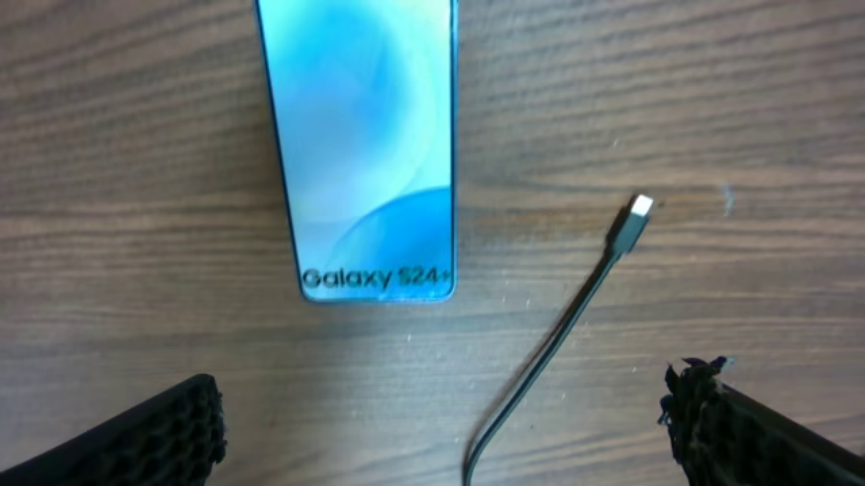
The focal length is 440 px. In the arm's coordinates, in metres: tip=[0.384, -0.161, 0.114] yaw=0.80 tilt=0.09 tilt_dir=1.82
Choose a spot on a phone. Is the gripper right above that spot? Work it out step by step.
Phone: at (358, 53)
Spot straight below the gripper: (420, 225)
Gap right in the picture ≈ -0.024 m
Gap up in the picture ≈ 0.072 m
Picture right, in the arm's axes = (cos(yaw), sin(yaw)) = (cos(0.80), sin(0.80)) = (0.697, 0.717)
Picture up, in the arm's axes = (-sin(yaw), cos(yaw)) = (-0.717, 0.697)
Move = gap right × picture right + gap up × picture up = -0.024 × (0.697, 0.717) + 0.072 × (-0.717, 0.697) = (-0.068, 0.033) m
Goal = tip + move = (0.384, -0.161) + (-0.068, 0.033) = (0.316, -0.128) m
Length of the move = √((-0.068)² + 0.033²) = 0.076 m
Lined up (within 0.02 m)? 0.076 ≥ 0.02, so no
